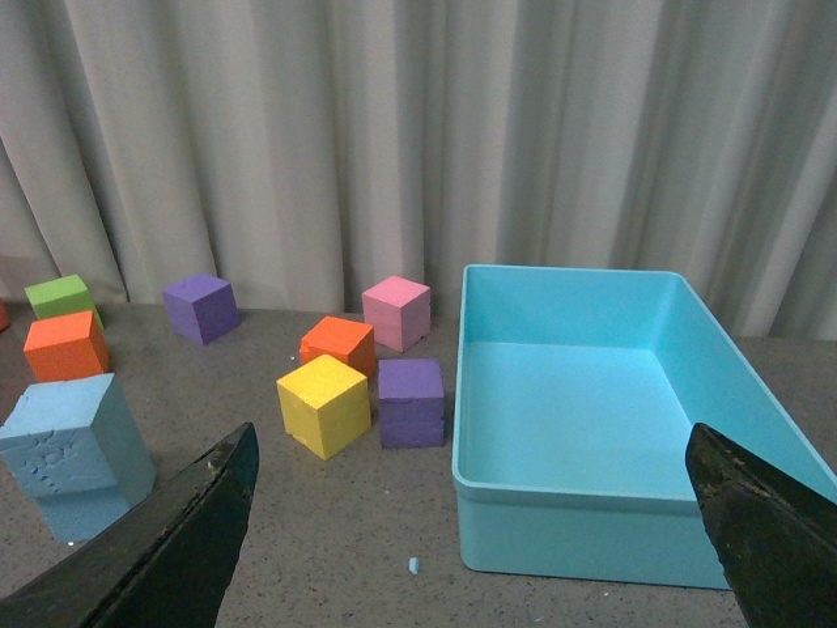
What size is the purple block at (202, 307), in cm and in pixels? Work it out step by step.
Actual size ≈ 8.9 cm
Edges: (190, 276), (215, 339)
Size in pixels = √((215 − 190)² + (339 − 276)²) = 68 px
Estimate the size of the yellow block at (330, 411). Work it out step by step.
Actual size ≈ 8.4 cm
Edges: (304, 365), (348, 443)
Size in pixels = √((348 − 304)² + (443 − 365)²) = 90 px
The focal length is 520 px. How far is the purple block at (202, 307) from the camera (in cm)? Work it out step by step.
Depth = focal length × actual size ÷ size in pixels = 520 × 8.9 ÷ 68 = 68.1 cm
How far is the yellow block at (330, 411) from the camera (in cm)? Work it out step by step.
Depth = focal length × actual size ÷ size in pixels = 520 × 8.4 ÷ 90 = 48.5 cm
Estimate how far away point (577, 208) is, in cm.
65.1
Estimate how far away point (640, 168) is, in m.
0.606
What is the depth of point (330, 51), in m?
0.584
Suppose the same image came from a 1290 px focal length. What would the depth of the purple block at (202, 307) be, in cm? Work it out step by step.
Depth = focal length × actual size ÷ size in pixels = 1290 × 8.9 ÷ 68 = 168.8 cm
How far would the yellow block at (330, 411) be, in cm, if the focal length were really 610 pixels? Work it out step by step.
Depth = focal length × actual size ÷ size in pixels = 610 × 8.4 ÷ 90 = 56.9 cm
